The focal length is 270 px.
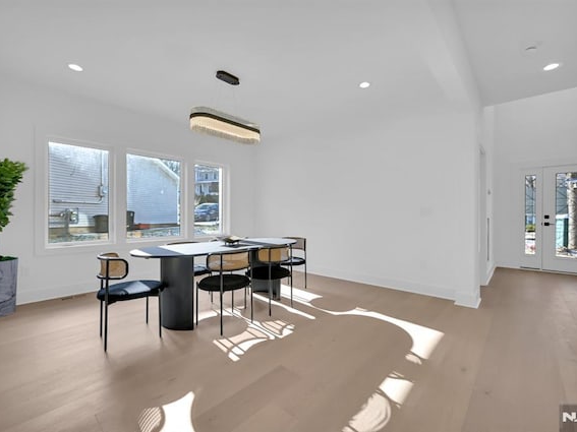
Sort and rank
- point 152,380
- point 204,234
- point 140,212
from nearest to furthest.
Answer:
point 152,380 < point 140,212 < point 204,234

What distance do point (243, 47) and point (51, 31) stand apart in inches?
68.0

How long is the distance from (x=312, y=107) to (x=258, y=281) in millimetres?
2787

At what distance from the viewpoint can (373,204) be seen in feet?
15.3

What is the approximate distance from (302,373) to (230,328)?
1.11 m

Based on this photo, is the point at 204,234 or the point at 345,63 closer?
the point at 345,63

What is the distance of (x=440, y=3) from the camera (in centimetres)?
192

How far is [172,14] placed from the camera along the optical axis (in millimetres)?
2263

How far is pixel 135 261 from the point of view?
4597mm

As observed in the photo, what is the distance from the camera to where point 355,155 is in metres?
4.88

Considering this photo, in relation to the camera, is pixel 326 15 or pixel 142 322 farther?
pixel 142 322

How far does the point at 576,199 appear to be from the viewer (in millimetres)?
5053

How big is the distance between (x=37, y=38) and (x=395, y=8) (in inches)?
128

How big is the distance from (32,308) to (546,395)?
5248 millimetres

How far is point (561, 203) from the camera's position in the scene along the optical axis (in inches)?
205

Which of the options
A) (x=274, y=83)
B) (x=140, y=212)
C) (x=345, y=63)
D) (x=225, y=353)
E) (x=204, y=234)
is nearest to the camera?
(x=225, y=353)

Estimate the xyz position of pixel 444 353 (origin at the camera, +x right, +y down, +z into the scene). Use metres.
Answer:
(1.37, 1.21, 2.33)

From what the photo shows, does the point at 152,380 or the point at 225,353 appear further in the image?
the point at 225,353

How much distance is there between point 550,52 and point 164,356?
183 inches

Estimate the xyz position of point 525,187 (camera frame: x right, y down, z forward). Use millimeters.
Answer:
(5086, -610, 5623)

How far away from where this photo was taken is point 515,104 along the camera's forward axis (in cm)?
573

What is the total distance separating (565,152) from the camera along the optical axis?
5156 millimetres

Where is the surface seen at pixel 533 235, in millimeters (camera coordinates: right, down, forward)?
(5189, 409, 5541)
